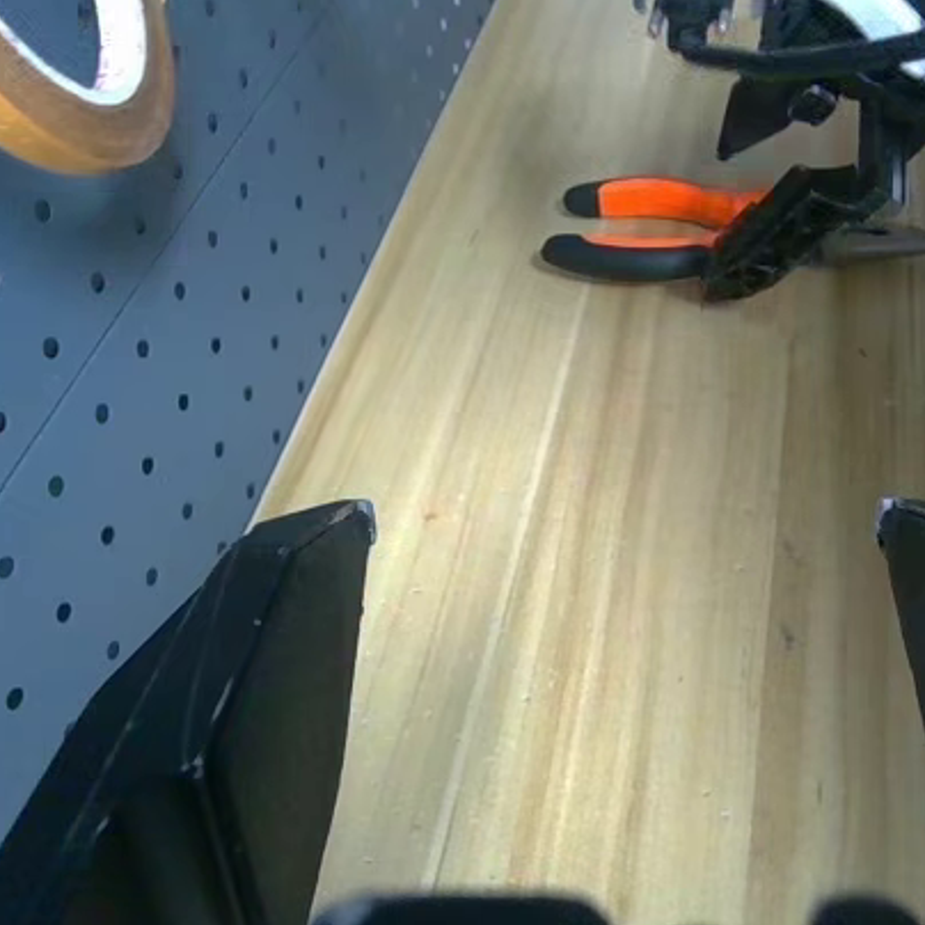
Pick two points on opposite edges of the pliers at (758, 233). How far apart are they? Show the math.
Physical span ≈ 13.6 cm
Opposite edges: (543, 246), (897, 225)
Span in pixels = √((897 - 543)² + (246 - 225)²) = 355 px
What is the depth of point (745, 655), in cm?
26.6
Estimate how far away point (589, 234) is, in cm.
38.1
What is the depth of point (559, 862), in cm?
24.4
